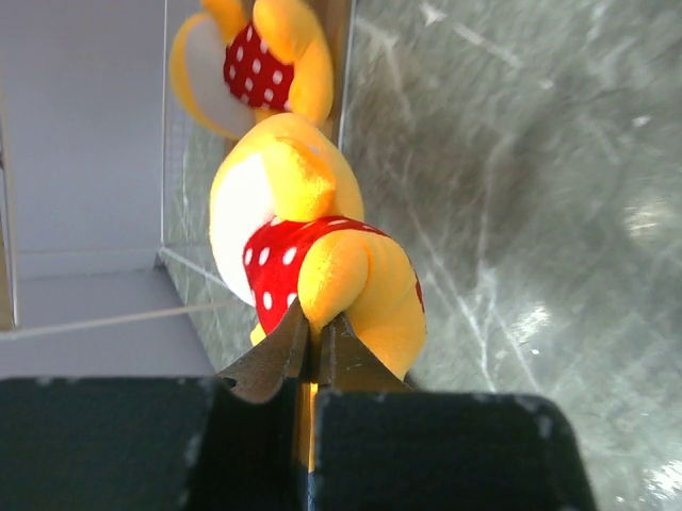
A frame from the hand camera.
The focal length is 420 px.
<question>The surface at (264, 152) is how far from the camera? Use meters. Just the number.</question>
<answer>0.185</answer>
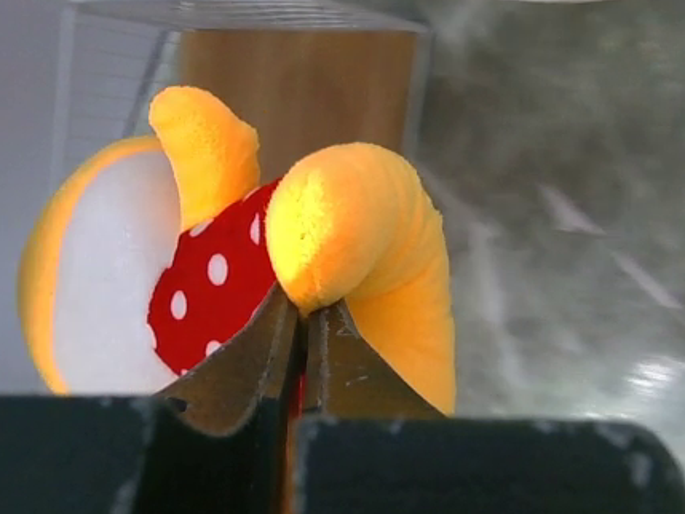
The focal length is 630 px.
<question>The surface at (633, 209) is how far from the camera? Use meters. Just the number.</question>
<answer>0.221</answer>
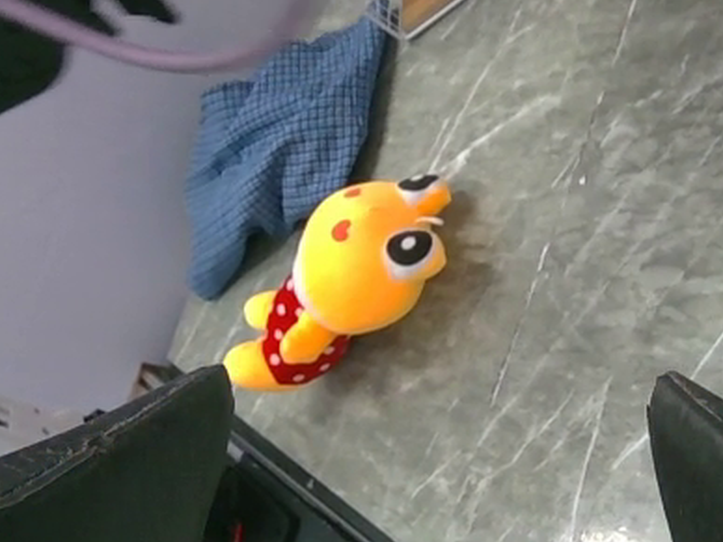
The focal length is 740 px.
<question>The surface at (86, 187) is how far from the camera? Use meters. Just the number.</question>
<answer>0.821</answer>
